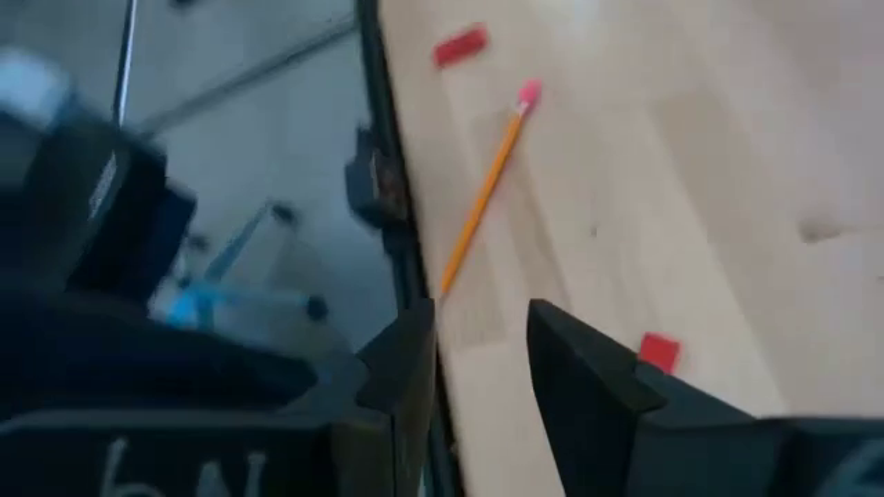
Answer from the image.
Does the small red eraser at (658, 351) lie on the left-hand or right-hand side of the gripper? Tell me briefly.
With the gripper as reference, the small red eraser at (658, 351) sits to the right.

Does the pencil lie on the left-hand or right-hand side of the gripper? Tell me briefly.
With the gripper as reference, the pencil sits to the right.

Tell me whether the jaws would still fall short of the small red eraser at (658, 351) once pushed 9cm along their axis.
yes

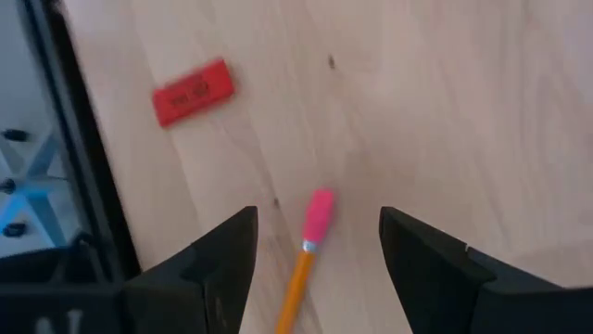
Does the red eraser at (186, 96) lie on the left-hand or right-hand side of the gripper? Tell me briefly.
With the gripper as reference, the red eraser at (186, 96) sits to the left.

Tell me whether the jaws would still fall short of the red eraser at (186, 96) once pushed 14cm along their axis.
no

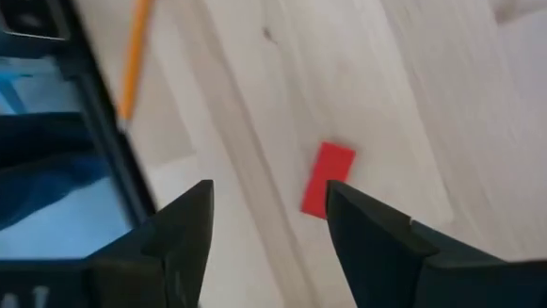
Does the pencil lie on the left-hand or right-hand side of the gripper? Tell me briefly.
With the gripper as reference, the pencil sits to the left.

Tell me whether the jaws would still fall short of the pencil once pushed 30cm along their axis.
no

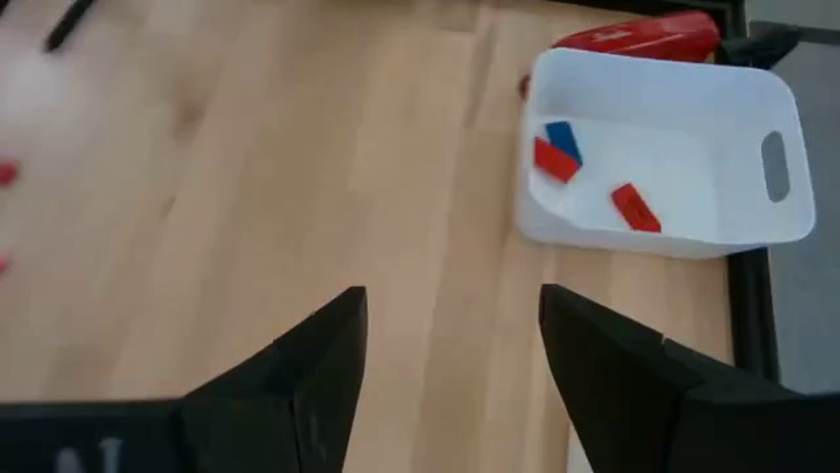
Does the red eraser at (628, 201) lie on the left-hand or right-hand side of the gripper? Tell me briefly.
With the gripper as reference, the red eraser at (628, 201) sits to the right.

Tell me whether the jaws would still fall short of the blue eraser at (561, 137) once pushed 17cm along their axis.
yes

